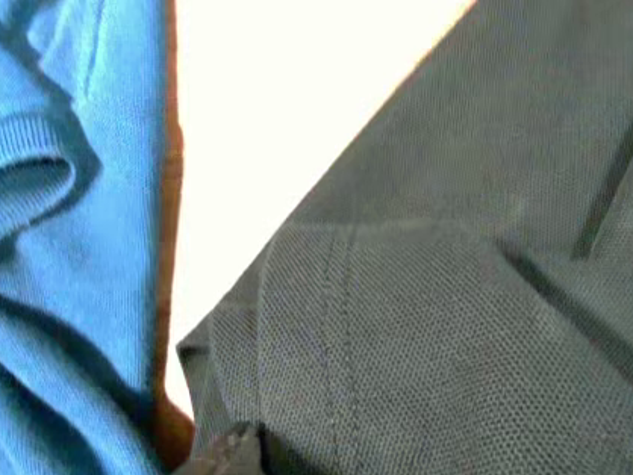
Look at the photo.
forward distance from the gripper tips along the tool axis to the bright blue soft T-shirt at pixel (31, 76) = 107 millimeters
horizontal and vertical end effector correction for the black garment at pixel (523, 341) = Right: 24 millimeters; up: 26 millimeters
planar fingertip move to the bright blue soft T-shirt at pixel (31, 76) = Left: 119 millimeters; up: 60 millimeters
